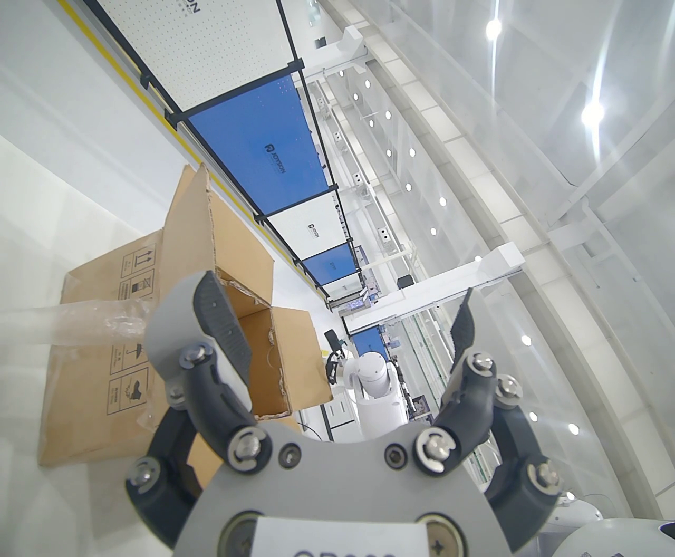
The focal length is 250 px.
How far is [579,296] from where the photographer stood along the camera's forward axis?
5871 millimetres

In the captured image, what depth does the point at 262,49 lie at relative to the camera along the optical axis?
1.80 metres

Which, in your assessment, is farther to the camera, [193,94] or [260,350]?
[193,94]

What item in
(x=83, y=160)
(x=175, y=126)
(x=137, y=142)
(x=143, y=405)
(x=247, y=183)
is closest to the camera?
(x=143, y=405)

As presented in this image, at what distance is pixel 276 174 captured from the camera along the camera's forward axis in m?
2.85

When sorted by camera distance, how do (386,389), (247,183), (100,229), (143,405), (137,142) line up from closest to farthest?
(143,405) < (100,229) < (386,389) < (137,142) < (247,183)

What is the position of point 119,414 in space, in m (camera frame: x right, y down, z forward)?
(-0.221, 0.134, 0.234)

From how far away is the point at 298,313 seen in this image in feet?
2.01

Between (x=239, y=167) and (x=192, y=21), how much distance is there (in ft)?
4.01

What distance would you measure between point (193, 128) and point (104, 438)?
8.603ft

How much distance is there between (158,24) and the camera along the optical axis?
1.46 m

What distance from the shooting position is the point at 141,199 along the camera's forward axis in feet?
4.45

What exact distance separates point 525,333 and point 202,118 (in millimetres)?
8260

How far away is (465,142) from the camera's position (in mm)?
7369

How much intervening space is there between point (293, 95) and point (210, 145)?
0.90m

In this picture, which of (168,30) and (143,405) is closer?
(143,405)

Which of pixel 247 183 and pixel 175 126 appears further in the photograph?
pixel 247 183

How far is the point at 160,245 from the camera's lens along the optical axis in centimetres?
30.3

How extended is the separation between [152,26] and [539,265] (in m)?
7.91

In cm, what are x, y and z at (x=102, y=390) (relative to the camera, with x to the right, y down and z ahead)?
(-25.1, 11.6, 24.5)

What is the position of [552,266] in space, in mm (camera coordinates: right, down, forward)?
(5252, -311, 6170)

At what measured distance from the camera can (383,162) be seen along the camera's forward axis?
954.7 cm

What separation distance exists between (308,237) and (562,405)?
765.0cm
